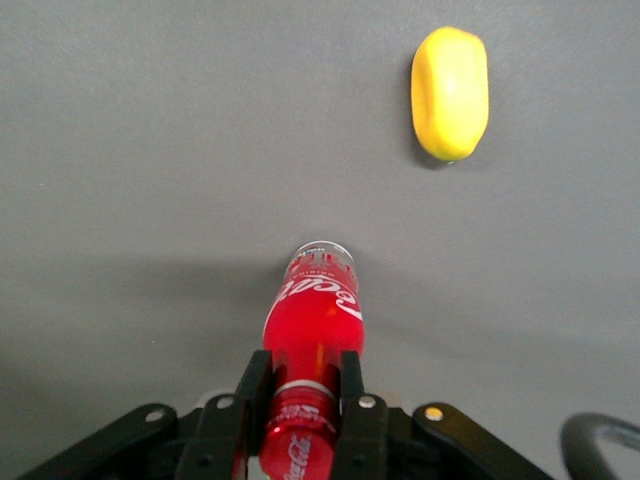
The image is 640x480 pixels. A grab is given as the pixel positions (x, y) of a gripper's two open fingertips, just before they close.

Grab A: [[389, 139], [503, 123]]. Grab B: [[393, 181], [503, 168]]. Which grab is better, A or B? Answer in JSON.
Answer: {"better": "A", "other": "slips"}

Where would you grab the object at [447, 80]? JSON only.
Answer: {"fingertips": [[398, 105], [491, 95]]}

